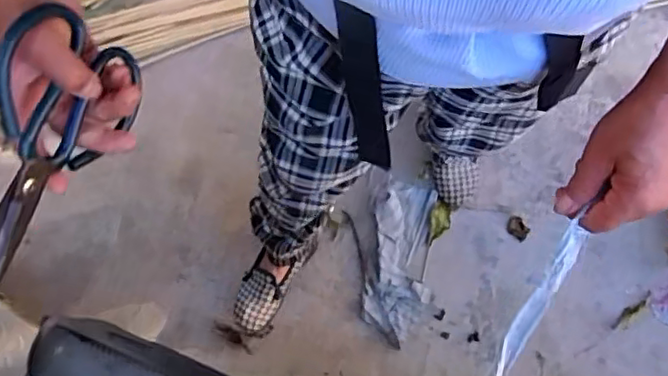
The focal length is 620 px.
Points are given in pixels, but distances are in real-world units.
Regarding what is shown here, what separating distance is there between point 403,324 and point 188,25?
764 mm

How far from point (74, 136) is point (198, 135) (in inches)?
33.91

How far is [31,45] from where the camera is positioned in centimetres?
38.8

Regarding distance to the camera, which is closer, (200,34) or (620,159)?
(620,159)

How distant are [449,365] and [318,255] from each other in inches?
12.67

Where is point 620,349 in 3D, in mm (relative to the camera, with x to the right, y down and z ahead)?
(525, 296, 1136)

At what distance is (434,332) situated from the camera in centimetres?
117.5

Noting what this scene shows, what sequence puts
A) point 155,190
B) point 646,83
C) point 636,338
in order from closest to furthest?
point 646,83 < point 636,338 < point 155,190

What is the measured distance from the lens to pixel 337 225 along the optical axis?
121.4 centimetres

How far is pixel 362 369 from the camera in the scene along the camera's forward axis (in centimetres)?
116.5

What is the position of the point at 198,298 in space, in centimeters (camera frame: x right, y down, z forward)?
(-26.1, 21.3, 119.6)

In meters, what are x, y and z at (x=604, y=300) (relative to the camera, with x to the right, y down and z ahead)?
(0.508, 0.211, 1.163)

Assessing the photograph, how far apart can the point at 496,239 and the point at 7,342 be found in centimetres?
87.4

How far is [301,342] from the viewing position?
1170 mm

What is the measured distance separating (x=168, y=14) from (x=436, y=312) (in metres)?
0.831

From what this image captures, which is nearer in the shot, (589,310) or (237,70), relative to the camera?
(589,310)

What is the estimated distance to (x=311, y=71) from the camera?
22.19 inches

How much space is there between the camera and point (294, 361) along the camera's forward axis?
1.157 meters

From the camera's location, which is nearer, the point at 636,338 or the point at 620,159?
the point at 620,159

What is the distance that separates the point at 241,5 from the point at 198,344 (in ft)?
2.326

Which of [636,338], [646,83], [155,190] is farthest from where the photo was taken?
[155,190]

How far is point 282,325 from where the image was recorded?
117.3 centimetres

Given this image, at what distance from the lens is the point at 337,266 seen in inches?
47.20
